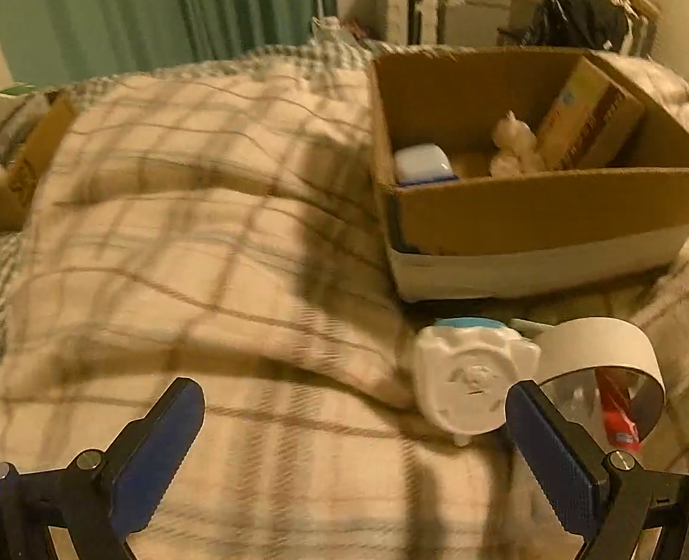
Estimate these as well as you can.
Query: What's the camera depth reading for the spot at [258, 50], in mm?
Result: It's 482 mm away.
Query: I'd like the distance from the camera to the spot at [507, 359]. Measure in mm.
Result: It's about 129 mm away.
Query: Give me the depth of the spot at [523, 93]. Measure in mm.
Result: The depth is 272 mm.
Query: Quick one: depth of the spot at [60, 125], in mm?
Result: The depth is 381 mm.
